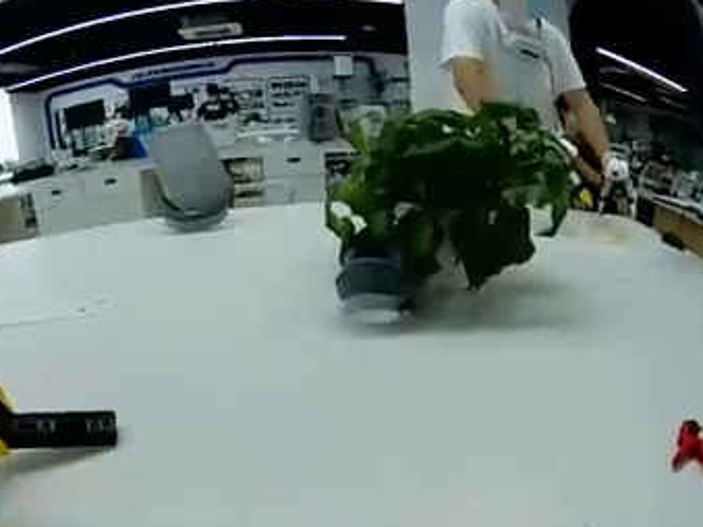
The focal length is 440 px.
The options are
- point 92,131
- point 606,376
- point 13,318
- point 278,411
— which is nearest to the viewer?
point 278,411

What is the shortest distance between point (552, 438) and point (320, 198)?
8.127 ft

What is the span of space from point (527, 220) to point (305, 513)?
0.492 metres

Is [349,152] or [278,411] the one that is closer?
[278,411]

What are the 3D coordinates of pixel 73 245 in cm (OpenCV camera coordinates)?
(-65.3, -6.9, 90.1)

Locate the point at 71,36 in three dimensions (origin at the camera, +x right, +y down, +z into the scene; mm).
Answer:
(-3167, -3102, 4155)

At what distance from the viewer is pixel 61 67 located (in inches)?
185.46

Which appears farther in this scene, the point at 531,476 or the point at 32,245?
the point at 32,245

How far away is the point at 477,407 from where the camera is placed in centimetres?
40.6

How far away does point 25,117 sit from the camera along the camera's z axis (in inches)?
184.75

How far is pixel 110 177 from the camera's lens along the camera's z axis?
2441 millimetres

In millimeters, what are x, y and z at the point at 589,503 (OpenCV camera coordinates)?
(214, 179, 288)

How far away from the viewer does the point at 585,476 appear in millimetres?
318

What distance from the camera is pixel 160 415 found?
0.366m

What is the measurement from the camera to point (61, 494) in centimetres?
25.7

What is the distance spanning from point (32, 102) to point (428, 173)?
6514mm

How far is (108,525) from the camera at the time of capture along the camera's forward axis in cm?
23.8

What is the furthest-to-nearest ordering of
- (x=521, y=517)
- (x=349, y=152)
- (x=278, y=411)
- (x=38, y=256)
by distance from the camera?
(x=349, y=152)
(x=38, y=256)
(x=278, y=411)
(x=521, y=517)

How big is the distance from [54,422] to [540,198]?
0.668m

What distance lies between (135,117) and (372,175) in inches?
204.36

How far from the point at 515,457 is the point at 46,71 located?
673.1 centimetres

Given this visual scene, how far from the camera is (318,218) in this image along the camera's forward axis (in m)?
1.041
